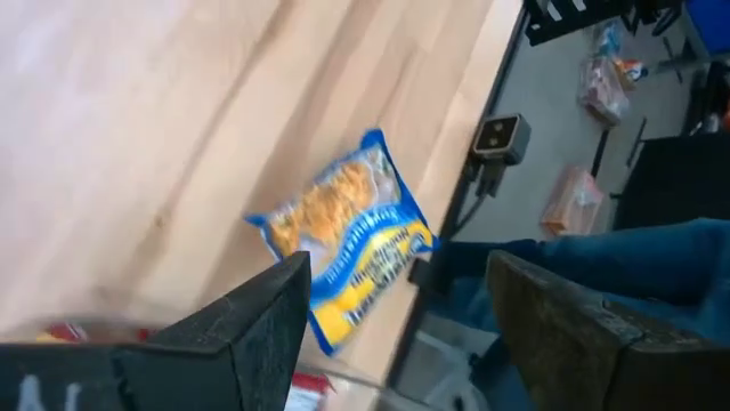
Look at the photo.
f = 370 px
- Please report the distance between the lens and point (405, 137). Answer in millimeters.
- It's about 350 millimeters away.
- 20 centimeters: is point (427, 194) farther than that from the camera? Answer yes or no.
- Yes.
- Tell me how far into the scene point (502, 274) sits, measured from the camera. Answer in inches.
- It's about 3.8 inches away.
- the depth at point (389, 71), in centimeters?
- 34.1 centimeters or so.
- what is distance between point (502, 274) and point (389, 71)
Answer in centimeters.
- My estimate is 28.3 centimeters.
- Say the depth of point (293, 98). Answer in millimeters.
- Somewhere near 289 millimeters.
